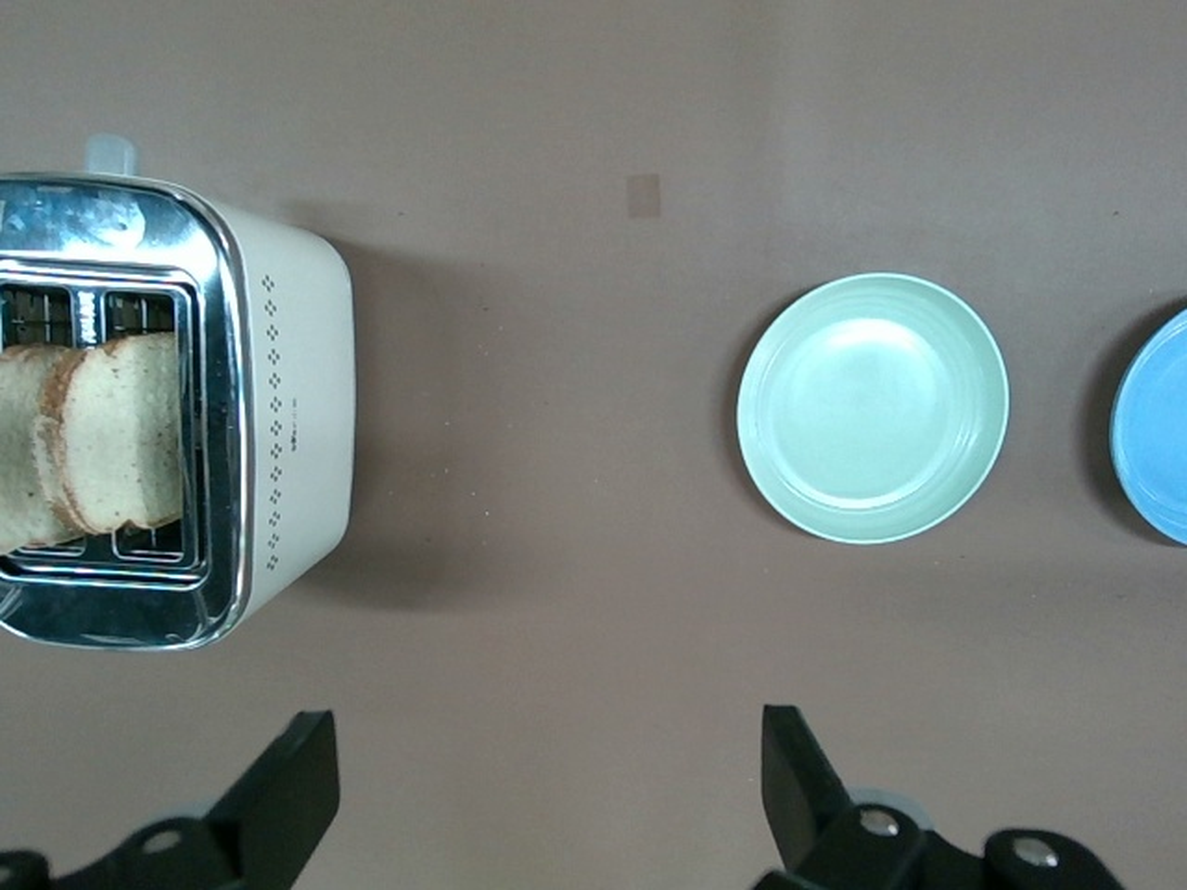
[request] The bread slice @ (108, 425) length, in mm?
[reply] Around 95 mm.
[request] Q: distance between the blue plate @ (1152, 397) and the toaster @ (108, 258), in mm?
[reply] Around 683 mm.
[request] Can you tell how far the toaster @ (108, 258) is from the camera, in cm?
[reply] Around 35.1 cm.
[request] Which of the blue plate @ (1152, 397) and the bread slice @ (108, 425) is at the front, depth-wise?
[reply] The bread slice.
